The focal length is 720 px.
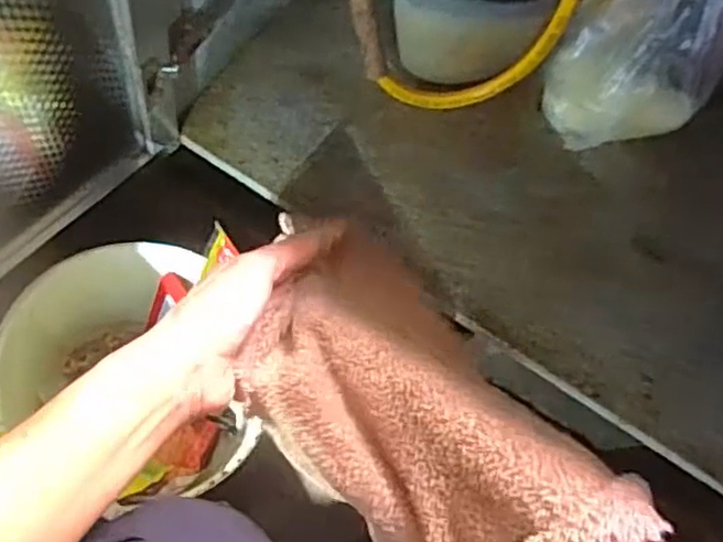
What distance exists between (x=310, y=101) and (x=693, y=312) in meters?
0.451

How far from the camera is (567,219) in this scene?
848 millimetres

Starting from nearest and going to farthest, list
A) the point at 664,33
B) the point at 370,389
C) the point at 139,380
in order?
the point at 139,380, the point at 370,389, the point at 664,33

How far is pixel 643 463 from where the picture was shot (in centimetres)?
84.5

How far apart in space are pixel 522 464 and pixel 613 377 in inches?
16.51

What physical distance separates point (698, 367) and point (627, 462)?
0.142 meters

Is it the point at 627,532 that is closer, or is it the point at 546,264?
the point at 627,532

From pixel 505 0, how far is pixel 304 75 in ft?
0.690

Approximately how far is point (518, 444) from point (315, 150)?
52.0 cm

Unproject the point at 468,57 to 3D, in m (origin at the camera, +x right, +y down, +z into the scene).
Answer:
(0.100, -0.214, 0.824)

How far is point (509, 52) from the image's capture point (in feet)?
2.691

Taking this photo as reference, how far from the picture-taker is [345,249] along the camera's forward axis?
18.59 inches

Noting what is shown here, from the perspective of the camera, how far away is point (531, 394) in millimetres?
846

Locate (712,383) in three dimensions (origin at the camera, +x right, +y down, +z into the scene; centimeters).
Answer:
(32.9, 11.7, 77.0)

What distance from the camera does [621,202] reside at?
0.863m

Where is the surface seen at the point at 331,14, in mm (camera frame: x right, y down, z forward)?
(-47, -296, 912)

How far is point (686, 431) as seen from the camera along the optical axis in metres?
0.756

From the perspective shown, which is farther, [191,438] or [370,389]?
[191,438]

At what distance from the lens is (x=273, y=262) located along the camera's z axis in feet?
1.281

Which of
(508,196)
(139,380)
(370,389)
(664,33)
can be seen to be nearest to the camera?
(139,380)

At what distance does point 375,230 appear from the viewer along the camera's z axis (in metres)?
0.823

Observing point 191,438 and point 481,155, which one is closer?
point 191,438

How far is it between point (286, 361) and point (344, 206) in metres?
0.443
